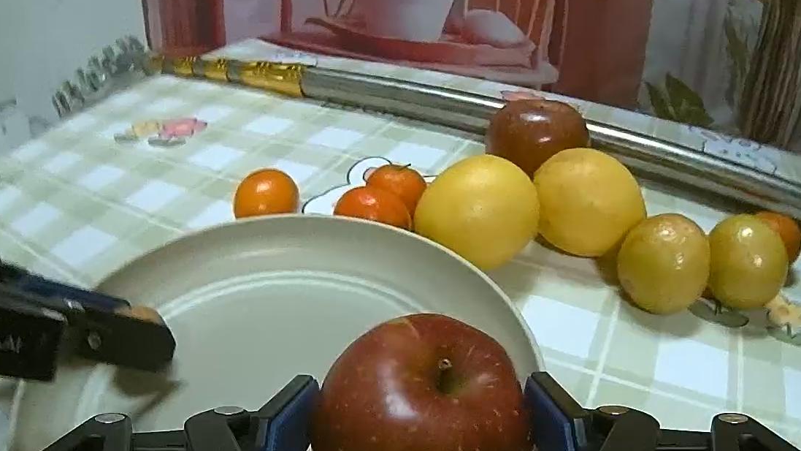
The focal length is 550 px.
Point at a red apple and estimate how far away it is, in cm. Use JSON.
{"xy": [422, 408], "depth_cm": 12.0}
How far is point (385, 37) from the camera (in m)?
0.738
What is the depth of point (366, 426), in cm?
11.8
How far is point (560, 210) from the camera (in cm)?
26.5
